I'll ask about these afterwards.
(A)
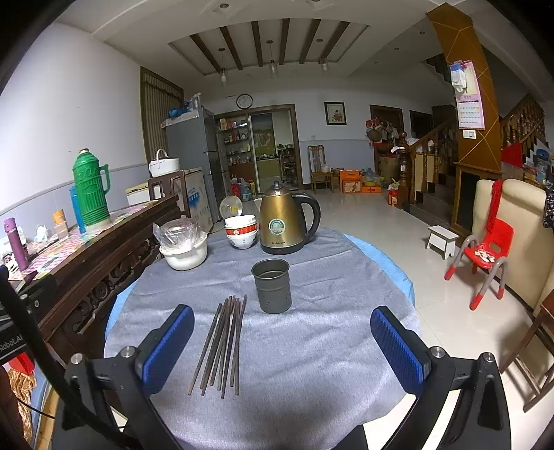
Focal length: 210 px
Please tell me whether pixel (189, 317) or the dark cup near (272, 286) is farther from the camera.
dark cup near (272, 286)

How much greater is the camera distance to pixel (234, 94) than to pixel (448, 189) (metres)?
1.57

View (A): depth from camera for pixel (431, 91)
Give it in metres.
3.44

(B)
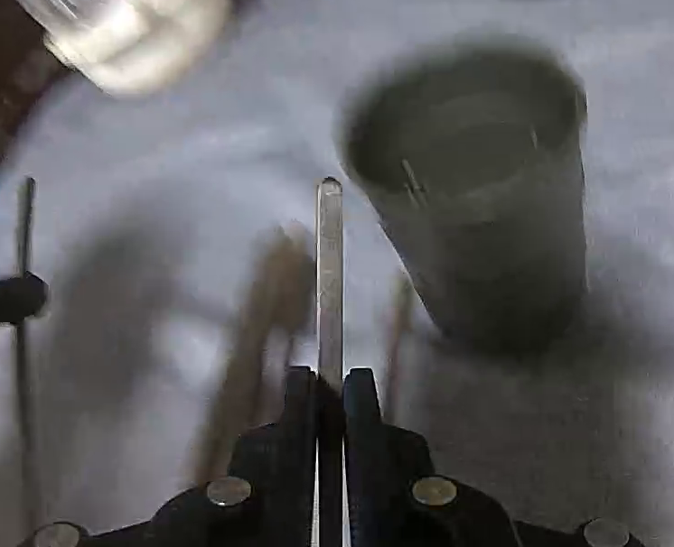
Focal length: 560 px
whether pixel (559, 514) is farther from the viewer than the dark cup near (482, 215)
yes

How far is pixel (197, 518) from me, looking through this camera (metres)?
0.08

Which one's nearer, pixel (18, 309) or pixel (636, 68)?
pixel (18, 309)

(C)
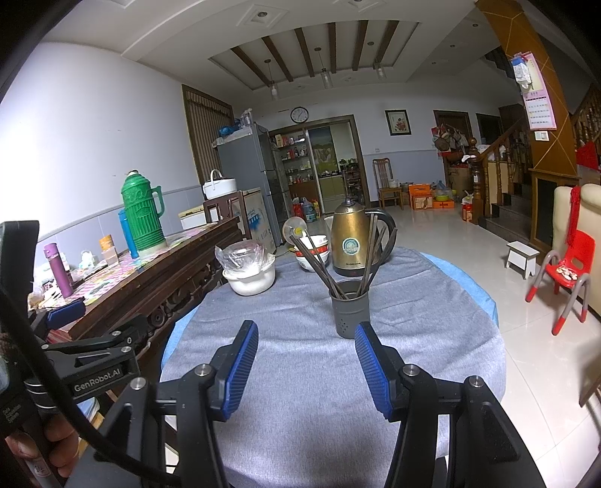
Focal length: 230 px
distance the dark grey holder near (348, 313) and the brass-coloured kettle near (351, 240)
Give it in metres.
0.30

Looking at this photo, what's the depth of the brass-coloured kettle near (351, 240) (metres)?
0.67

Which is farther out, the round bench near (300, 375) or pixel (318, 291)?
pixel (318, 291)

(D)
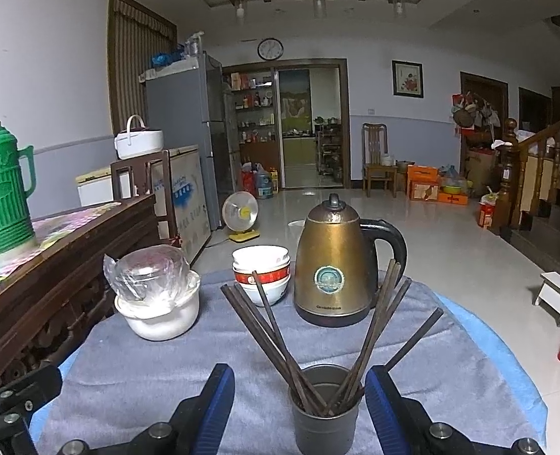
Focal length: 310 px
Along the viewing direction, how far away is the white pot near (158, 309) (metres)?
0.50

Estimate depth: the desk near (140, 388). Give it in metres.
0.42

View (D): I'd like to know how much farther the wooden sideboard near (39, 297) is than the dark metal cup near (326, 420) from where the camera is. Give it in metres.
0.21

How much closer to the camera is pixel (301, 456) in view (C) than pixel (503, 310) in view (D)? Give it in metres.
1.22

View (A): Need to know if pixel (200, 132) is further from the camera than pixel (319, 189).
no

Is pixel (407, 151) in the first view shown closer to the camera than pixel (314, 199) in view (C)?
yes

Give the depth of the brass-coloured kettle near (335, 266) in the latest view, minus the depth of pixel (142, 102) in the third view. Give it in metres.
-0.87

